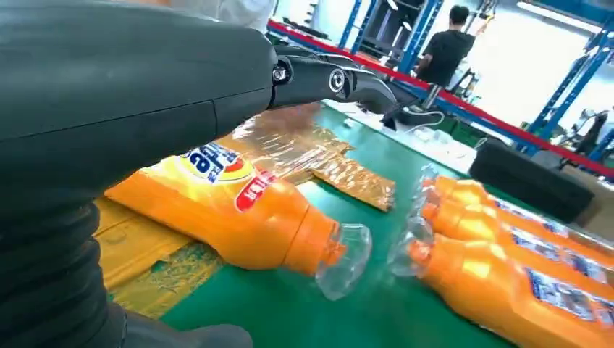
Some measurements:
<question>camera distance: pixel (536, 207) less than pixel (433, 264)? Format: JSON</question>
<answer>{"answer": false}</answer>
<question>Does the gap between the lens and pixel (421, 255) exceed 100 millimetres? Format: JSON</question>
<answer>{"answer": true}</answer>
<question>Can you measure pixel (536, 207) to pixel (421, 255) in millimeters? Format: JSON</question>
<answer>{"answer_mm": 549}</answer>
